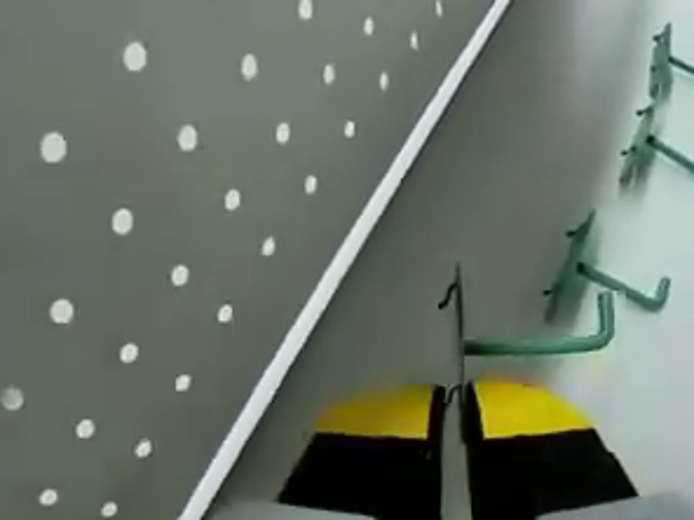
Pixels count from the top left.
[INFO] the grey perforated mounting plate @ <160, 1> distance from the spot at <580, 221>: 17 centimetres
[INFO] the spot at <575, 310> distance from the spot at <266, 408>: 12 centimetres
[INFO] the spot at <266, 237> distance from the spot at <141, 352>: 5 centimetres
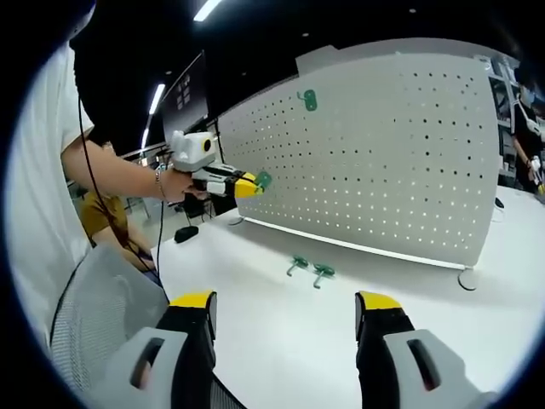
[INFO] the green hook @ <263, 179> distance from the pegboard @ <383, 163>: 21 centimetres
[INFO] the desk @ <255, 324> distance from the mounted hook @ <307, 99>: 41 centimetres
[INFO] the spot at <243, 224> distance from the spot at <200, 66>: 74 centimetres
